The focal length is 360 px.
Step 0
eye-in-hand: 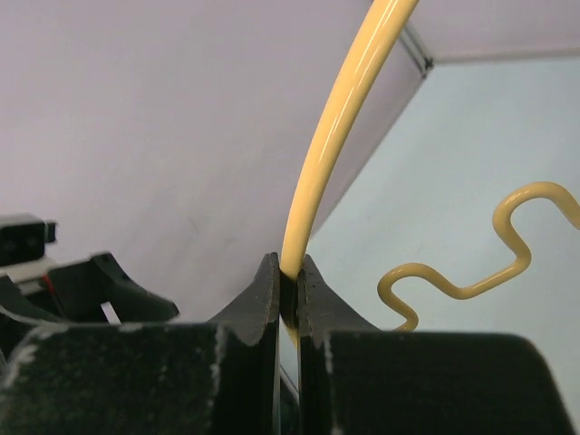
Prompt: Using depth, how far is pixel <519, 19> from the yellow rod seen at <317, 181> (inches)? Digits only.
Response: 27.6

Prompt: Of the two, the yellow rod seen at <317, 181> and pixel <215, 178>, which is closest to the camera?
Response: yellow rod seen at <317, 181>

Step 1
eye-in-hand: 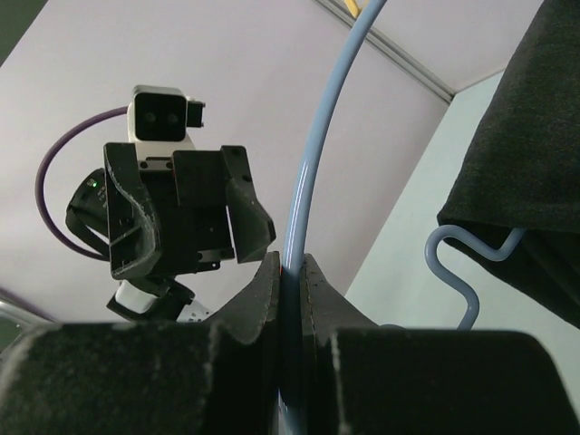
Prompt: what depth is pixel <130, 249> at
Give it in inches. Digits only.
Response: 10.0

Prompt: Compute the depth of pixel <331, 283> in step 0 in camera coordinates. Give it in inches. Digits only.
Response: 27.1

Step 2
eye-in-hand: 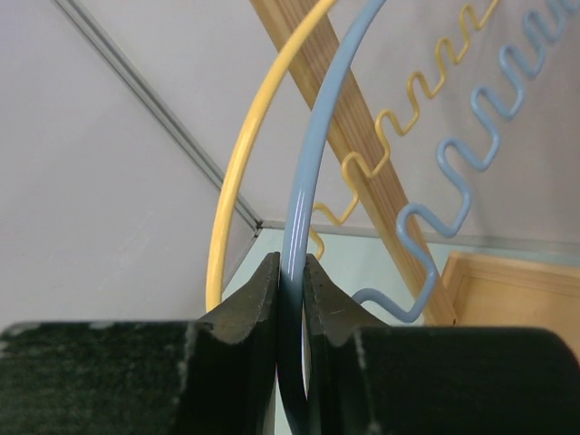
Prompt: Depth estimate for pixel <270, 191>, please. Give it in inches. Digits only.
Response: 33.2

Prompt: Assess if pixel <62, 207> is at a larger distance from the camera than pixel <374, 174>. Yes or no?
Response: yes

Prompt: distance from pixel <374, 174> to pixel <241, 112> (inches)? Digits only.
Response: 17.6

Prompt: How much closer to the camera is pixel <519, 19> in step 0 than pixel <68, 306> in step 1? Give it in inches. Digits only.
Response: 8.3

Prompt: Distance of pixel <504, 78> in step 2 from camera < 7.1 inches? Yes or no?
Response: no

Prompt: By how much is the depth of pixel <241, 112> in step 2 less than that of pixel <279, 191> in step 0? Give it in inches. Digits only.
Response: 5.1

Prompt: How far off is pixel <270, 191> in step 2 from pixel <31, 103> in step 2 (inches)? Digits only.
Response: 19.0

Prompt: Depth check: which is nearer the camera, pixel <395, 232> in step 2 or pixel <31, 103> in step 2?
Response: pixel <395, 232> in step 2

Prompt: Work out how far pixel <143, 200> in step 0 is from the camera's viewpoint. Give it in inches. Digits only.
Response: 26.2

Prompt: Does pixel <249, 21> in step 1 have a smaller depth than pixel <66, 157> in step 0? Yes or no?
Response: no

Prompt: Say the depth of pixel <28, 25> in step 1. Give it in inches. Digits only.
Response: 30.5

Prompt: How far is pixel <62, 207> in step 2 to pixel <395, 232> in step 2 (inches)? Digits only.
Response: 23.8

